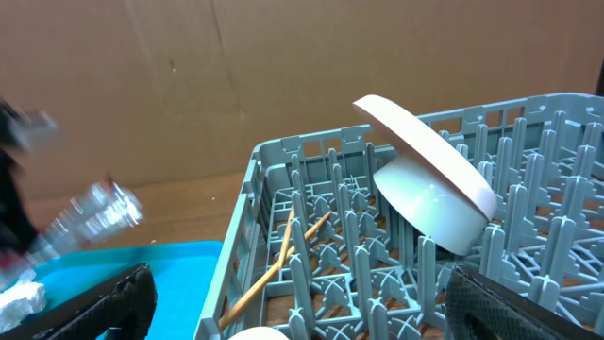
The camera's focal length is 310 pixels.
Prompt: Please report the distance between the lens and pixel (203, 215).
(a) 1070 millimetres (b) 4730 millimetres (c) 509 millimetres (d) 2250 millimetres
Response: c

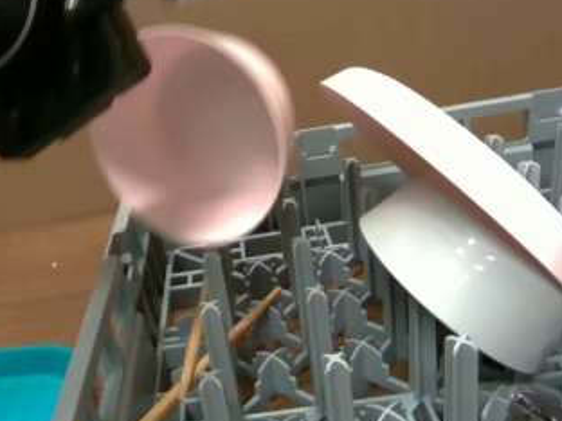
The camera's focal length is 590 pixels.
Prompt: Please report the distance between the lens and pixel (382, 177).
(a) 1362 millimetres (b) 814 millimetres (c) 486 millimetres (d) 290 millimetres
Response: c

